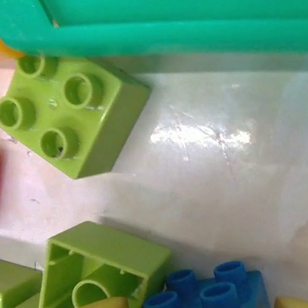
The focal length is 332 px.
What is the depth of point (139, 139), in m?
0.107
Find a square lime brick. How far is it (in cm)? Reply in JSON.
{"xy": [73, 113], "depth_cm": 9.0}
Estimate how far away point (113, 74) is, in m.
0.086
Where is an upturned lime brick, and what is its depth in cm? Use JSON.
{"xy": [103, 265], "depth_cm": 10.2}
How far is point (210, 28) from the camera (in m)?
0.063
